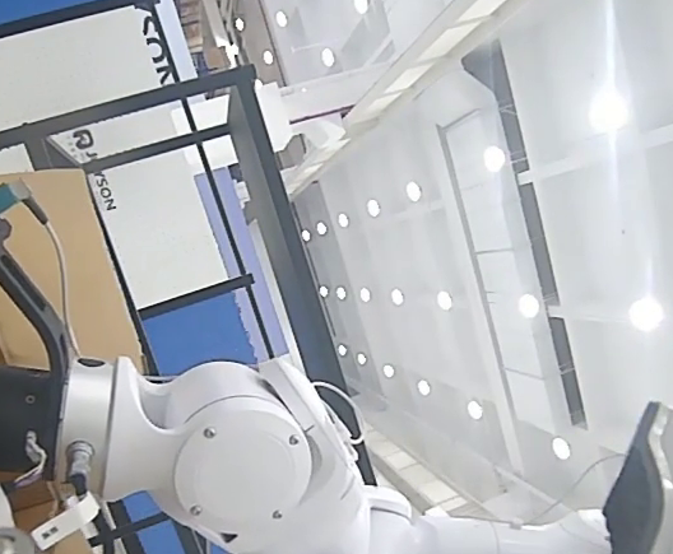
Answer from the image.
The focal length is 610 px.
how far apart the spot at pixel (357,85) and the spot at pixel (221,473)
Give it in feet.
24.1 ft.
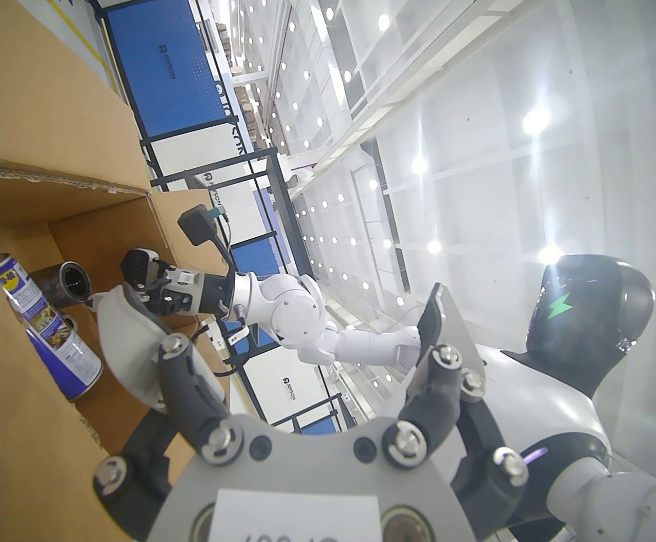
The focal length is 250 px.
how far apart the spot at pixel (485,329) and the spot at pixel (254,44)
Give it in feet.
30.9 ft.
